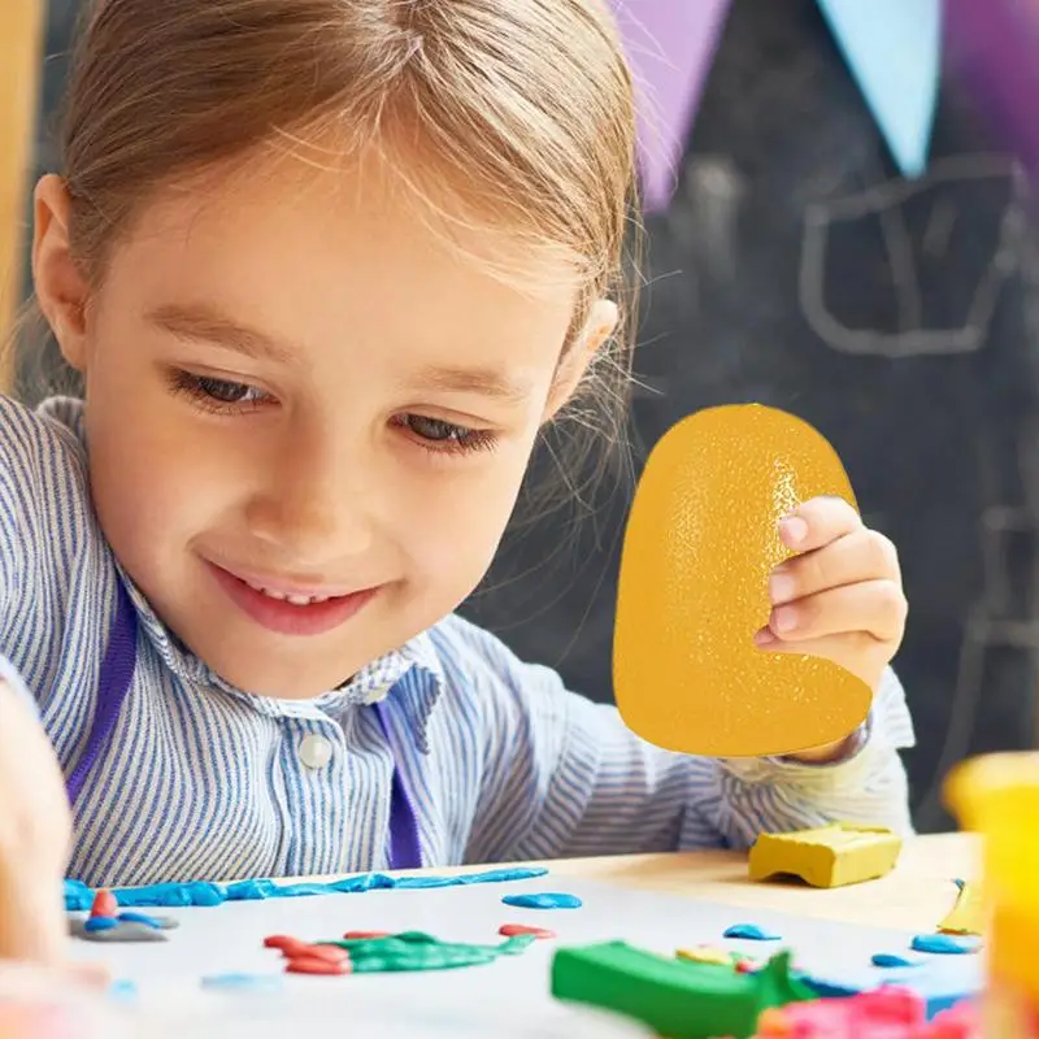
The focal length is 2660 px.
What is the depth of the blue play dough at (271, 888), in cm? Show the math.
Opposite edges: (64, 894), (544, 876)
Physical span ≈ 11.0 cm
Span in pixels = sqrt((544 - 64)^2 + (894 - 876)^2) = 480 px
Depth = focal length * physical span / span in pixels = 2660 * 11.0 / 480 = 61.0 cm
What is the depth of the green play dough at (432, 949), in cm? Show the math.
Opposite edges: (330, 943), (530, 935)
Physical span ≈ 4.1 cm
Span in pixels = sqrt((530 - 330)^2 + (943 - 935)^2) = 200 px
Depth = focal length * physical span / span in pixels = 2660 * 4.1 / 200 = 54.5 cm
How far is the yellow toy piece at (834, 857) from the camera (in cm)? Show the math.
Opposite edges: (748, 856), (899, 856)
Physical span ≈ 3.9 cm
Span in pixels = 899 - 748 = 151 px
Depth = focal length * physical span / span in pixels = 2660 * 3.9 / 151 = 68.7 cm
